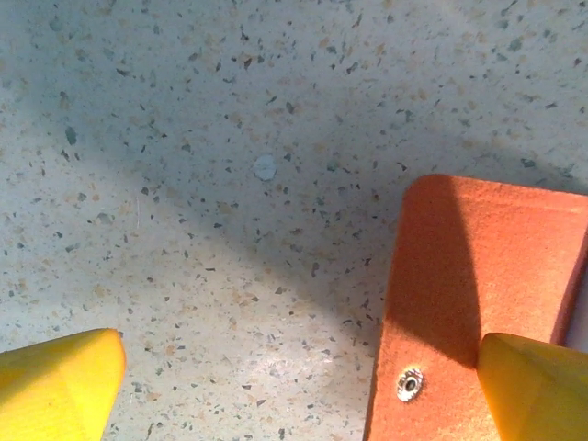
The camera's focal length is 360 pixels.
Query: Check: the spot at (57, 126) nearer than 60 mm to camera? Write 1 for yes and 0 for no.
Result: 0
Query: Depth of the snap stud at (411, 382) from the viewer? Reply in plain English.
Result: It's 89 mm away.
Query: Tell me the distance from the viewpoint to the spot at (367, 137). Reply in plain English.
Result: That's 111 mm.
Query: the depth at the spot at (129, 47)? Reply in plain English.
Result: Looks like 110 mm.
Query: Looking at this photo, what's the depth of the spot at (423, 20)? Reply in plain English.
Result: It's roughly 105 mm from the lens.
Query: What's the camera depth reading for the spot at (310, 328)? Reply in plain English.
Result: Its depth is about 121 mm.
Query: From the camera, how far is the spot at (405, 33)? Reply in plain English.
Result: Roughly 106 mm.
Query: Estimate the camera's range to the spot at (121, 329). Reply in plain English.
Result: Approximately 124 mm.
